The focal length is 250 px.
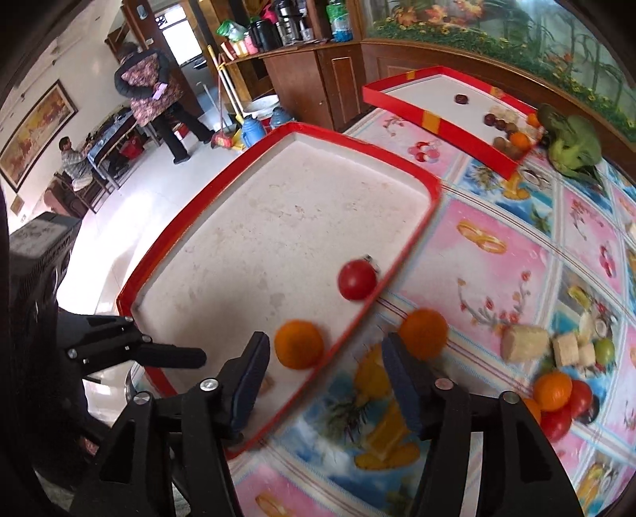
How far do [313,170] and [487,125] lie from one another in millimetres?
288

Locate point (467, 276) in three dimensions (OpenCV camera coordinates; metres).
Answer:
(0.122, 0.002, 0.184)

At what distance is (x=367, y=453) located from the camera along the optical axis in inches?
5.43

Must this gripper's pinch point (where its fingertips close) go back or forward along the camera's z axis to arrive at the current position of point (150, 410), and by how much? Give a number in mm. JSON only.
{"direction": "back", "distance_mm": 73}

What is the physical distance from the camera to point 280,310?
0.638 ft

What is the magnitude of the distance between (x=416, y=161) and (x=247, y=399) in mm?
287

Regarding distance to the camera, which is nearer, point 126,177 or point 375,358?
point 375,358

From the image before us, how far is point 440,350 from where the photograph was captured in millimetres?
145

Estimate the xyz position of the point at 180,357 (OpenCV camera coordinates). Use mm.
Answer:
(-103, 60, 147)

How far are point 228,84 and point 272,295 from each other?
199.9 centimetres

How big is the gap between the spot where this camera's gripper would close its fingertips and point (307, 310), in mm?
65

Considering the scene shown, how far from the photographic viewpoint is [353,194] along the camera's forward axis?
235 mm

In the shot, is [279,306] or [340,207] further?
[340,207]

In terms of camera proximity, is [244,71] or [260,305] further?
[244,71]

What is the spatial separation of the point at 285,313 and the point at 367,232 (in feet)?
0.33

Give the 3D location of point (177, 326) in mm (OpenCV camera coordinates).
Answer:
(-139, 50, 199)

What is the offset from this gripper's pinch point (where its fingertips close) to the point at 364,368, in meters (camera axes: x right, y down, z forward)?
(0.029, 0.033, 0.040)

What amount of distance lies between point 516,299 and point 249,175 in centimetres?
30.7

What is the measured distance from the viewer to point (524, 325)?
0.15 metres

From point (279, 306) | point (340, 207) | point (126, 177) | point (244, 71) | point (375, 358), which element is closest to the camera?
point (375, 358)

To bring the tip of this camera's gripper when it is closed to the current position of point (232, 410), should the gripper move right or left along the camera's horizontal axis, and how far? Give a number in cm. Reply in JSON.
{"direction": "left", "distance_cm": 3.2}

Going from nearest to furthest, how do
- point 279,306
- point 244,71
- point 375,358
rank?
point 375,358 < point 279,306 < point 244,71

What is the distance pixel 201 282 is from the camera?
21.5cm

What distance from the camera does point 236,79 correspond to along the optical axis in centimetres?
135.3

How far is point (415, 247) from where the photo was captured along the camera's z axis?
0.676ft

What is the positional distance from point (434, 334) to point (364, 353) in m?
0.06

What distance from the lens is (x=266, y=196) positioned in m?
0.25
